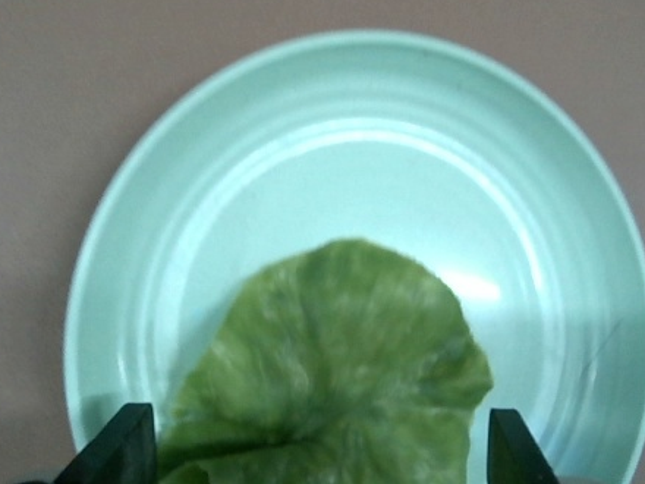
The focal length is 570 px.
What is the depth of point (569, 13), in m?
0.252
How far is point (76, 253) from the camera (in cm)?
18.0
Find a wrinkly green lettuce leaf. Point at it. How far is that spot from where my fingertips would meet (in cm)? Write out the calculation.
Where the fingertips would meet: pixel (322, 435), depth ≈ 16.4 cm
Wrinkly green lettuce leaf: pixel (326, 412), depth ≈ 18.5 cm
Forward = object depth - fingertip depth = 18.5 - 16.4 = 2.1 cm
Right of the fingertips ≈ 0.0 cm
Down from the fingertips ≈ 0.0 cm
Distance = sqrt(forward^2 + right^2 + down^2) = sqrt(2.1^2 + 0.0^2 + 0.0^2) = 2.1 cm
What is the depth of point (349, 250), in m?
0.192
